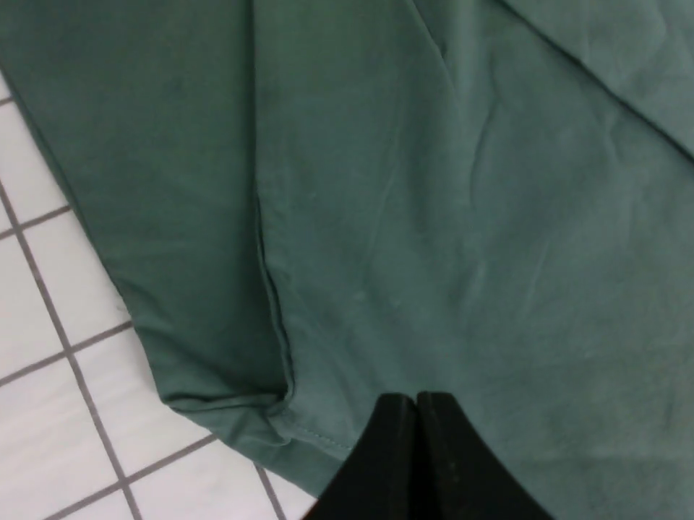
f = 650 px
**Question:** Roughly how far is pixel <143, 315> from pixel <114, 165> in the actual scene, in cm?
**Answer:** ~5.7 cm

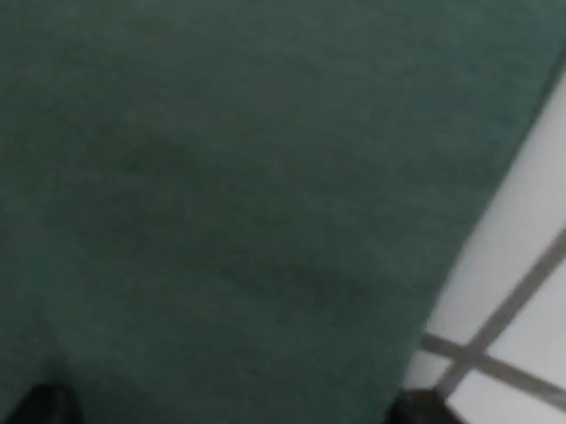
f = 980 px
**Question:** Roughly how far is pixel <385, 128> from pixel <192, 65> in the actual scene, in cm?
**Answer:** ~2.0 cm

